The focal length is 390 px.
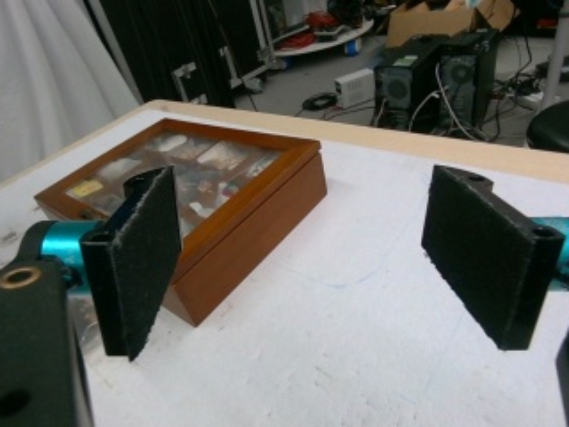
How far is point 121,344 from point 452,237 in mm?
82

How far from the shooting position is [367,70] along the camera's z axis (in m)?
2.111

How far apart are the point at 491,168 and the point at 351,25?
9.236ft

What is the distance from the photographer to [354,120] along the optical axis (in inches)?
79.71

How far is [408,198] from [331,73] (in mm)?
2463

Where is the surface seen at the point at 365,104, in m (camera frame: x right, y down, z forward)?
(0.440, -0.597, 2.123)

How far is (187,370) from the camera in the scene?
27.9cm

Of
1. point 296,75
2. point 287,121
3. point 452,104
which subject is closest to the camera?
point 287,121

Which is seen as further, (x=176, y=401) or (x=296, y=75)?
(x=296, y=75)

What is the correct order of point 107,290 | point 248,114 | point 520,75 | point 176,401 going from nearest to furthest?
point 107,290 < point 176,401 < point 248,114 < point 520,75

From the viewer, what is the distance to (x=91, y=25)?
168.4 cm

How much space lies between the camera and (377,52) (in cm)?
277.8

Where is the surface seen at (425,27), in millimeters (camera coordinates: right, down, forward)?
(836, -1101, 2302)

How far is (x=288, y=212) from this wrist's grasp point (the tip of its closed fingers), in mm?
254

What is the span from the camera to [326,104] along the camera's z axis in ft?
7.392

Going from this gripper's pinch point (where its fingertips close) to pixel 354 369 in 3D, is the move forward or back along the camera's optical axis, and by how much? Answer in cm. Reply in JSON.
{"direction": "forward", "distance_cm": 14.4}

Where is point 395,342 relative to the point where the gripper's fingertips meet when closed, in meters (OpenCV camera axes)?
(0.070, 0.081, 0.153)

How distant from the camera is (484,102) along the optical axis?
1704mm

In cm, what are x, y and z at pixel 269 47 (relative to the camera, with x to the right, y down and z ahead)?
(-10.4, -113.4, 262.5)

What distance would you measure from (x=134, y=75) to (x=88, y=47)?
25.3 centimetres

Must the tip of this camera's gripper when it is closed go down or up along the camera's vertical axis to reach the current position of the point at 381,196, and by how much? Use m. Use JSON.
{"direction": "up", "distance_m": 0.023}

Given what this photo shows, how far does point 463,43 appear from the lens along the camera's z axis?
1.547 metres

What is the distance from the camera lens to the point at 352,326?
0.282 meters

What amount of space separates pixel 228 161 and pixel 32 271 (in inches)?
13.80

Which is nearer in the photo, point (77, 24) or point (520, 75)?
point (77, 24)

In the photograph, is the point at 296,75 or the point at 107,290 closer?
the point at 107,290

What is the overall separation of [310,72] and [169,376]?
2.763 metres
